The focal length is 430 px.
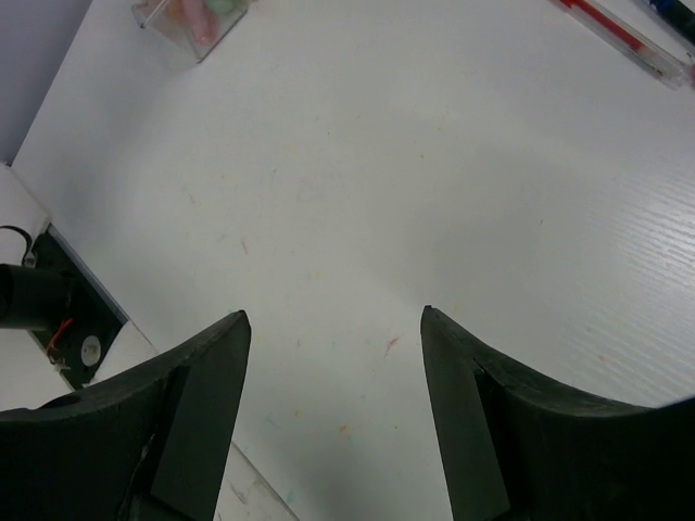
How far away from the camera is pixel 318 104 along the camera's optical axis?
1.115ft

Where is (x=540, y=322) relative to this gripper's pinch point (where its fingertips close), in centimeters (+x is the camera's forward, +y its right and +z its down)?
(8.7, 11.1, 1.4)

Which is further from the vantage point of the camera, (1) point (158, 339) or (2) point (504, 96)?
(1) point (158, 339)

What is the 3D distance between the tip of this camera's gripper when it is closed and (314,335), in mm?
159

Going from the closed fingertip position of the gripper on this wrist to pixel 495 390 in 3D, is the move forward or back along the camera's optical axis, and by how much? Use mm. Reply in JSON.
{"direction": "back", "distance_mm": 70}

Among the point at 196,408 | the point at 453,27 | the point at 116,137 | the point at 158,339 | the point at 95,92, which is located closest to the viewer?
the point at 196,408

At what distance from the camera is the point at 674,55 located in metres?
0.23

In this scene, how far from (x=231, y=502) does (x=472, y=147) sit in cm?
29.9

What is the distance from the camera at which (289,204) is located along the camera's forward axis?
335 mm

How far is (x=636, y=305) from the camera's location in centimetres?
21.7

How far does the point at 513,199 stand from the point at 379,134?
0.11 metres

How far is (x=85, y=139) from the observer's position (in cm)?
49.6

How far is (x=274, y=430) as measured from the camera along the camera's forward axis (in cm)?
30.5

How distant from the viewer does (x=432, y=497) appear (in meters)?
0.25

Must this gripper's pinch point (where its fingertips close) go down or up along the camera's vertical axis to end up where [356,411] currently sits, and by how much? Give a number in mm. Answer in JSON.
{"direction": "down", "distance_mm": 77}

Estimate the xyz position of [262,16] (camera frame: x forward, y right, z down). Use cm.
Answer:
(39.0, -8.0, -22.6)

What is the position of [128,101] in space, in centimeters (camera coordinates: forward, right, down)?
(46.7, -24.3, -17.8)

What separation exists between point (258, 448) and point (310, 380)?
65mm

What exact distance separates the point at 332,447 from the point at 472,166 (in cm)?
20.3

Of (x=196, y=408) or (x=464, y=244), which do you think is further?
(x=464, y=244)

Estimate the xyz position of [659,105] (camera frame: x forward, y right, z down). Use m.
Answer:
(0.227, 0.166, -0.085)

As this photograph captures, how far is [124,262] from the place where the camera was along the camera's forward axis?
42.1 cm

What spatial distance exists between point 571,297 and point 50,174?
57.9cm

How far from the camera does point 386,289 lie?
0.932 ft

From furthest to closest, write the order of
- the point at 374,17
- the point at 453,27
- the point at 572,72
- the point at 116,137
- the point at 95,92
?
1. the point at 95,92
2. the point at 116,137
3. the point at 374,17
4. the point at 453,27
5. the point at 572,72

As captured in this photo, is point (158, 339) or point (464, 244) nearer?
point (464, 244)

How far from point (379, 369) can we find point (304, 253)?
10.2cm
